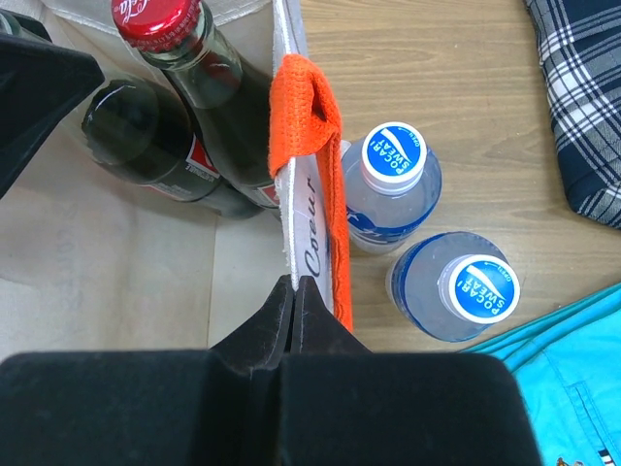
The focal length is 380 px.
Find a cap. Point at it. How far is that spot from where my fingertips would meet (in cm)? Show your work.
Where the fingertips would meet: at (297, 285), depth: about 14.9 cm
Cap: at (153, 24), depth: about 11.3 cm
Ahead = object depth - fingertip depth = 11.3 - 14.9 = -3.6 cm
Right of the fingertips: about -4.2 cm
Down from the fingertips: about -8.3 cm
Distance = sqrt(ahead^2 + right^2 + down^2) = sqrt((-3.6)^2 + (-4.2)^2 + (-8.3)^2) = 10.0 cm
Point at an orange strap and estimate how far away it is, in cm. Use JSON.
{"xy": [305, 118], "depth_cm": 13.2}
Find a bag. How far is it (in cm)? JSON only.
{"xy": [111, 266], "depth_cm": 25.9}
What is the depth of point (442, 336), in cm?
20.4
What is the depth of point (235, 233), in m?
0.396
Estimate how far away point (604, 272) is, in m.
0.343
